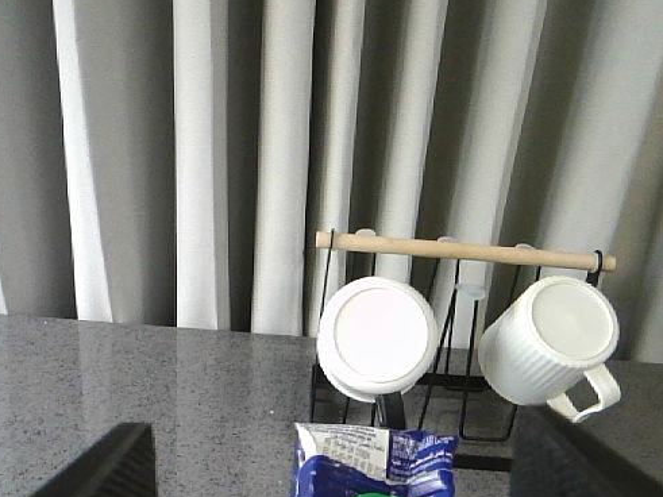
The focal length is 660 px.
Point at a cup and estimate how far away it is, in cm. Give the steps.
Pixel: (555, 338)
Edge pixels: (511, 305), (611, 404)
Apparent span = √((611 − 511)² + (404 − 305)²) = 141 px
Actual span ≈ 10.0 cm
Depth = focal length × actual span / apparent span = 660 × 10.0 / 141 = 46.8 cm
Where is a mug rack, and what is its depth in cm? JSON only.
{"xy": [386, 412], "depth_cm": 48.4}
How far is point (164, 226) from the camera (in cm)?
71.7
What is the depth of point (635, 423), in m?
0.65
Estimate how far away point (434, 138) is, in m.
0.68
